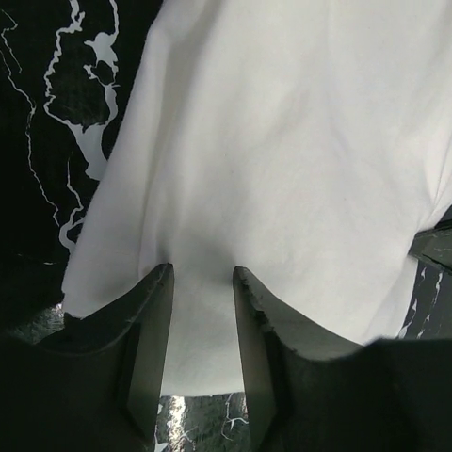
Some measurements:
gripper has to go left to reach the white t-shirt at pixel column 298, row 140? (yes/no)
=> No.
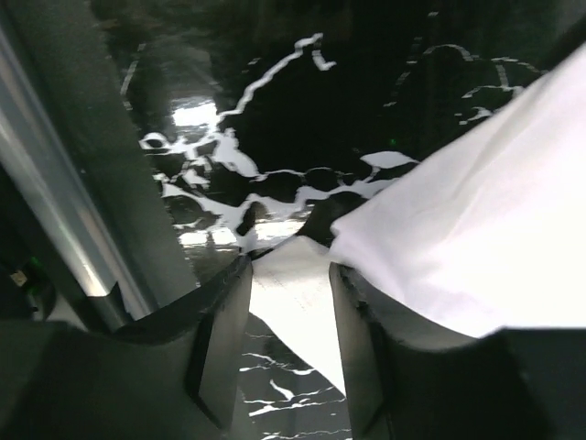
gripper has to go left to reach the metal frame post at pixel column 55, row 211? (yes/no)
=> Yes.
